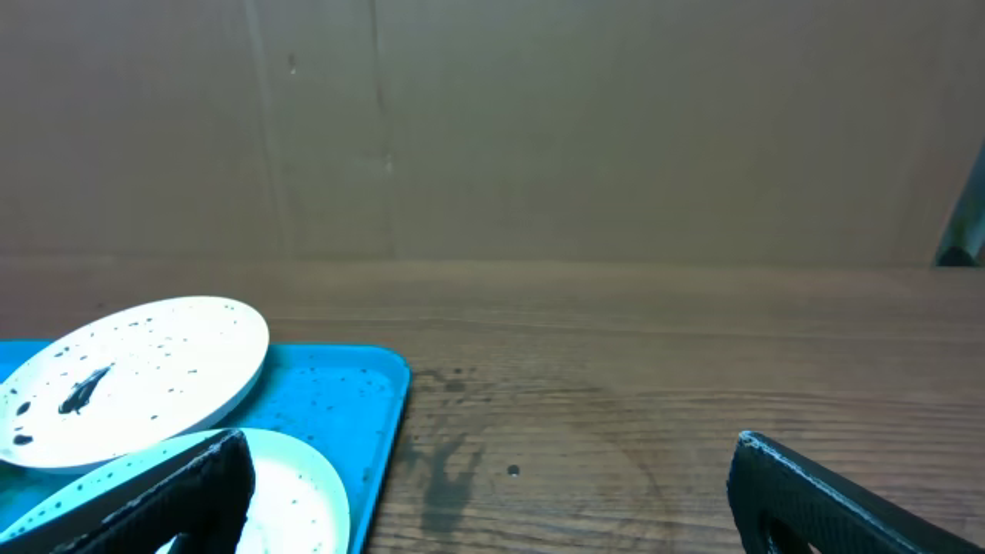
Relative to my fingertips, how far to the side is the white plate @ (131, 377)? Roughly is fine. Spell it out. two hundred eighty-seven millimetres left
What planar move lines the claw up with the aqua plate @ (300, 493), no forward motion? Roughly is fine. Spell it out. one hundred fifteen millimetres left / one hundred seventy-five millimetres down
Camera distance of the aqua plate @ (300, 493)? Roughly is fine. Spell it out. three hundred two millimetres
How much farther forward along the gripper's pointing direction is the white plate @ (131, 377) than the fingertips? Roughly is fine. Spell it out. two hundred fifty-three millimetres
